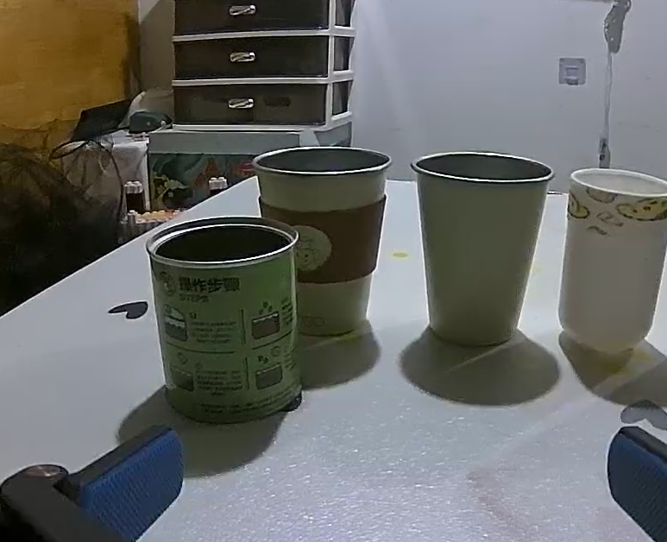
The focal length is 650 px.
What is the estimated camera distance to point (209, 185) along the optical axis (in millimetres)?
1203

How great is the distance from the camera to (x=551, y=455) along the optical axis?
0.28 meters

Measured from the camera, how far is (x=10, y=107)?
109.9cm

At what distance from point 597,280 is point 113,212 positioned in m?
0.89

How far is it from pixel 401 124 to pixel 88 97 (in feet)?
2.29

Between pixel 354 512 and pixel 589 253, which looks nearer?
pixel 354 512

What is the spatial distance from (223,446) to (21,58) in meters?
1.11

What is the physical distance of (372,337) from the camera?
1.298 ft

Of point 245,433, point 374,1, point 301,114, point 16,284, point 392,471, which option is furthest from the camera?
point 374,1

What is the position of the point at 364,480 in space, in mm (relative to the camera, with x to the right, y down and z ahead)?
(12, 90, 266)

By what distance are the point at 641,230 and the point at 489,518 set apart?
18.0 centimetres

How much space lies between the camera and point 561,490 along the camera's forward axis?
250 mm

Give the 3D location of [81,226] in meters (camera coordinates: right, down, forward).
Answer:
(-0.399, -0.071, 0.966)

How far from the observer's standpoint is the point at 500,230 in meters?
0.34

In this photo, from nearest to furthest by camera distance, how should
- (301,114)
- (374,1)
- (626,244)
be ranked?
(626,244) → (301,114) → (374,1)

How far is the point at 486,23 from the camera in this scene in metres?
1.24

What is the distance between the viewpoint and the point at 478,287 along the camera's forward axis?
1.190 feet

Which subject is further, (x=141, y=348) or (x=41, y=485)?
(x=141, y=348)

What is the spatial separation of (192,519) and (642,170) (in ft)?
4.12

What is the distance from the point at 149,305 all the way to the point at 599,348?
30.2cm

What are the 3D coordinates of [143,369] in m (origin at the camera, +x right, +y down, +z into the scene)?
(-0.110, 0.056, 0.359)

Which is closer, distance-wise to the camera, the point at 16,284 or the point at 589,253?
the point at 589,253

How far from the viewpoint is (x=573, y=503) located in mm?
243
